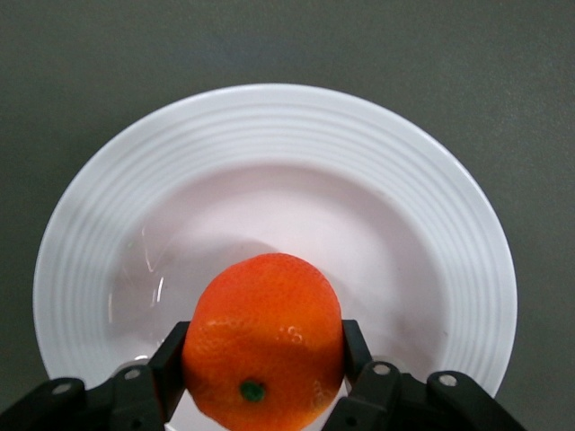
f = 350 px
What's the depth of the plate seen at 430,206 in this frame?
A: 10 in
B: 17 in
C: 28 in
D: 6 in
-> D
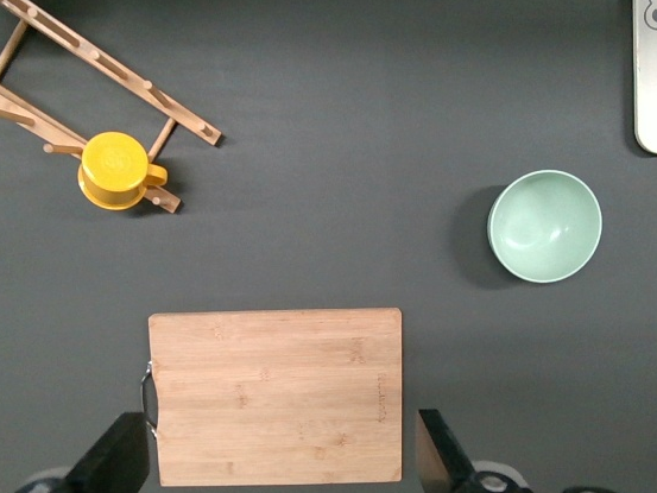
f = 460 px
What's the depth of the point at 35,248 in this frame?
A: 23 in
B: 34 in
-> A
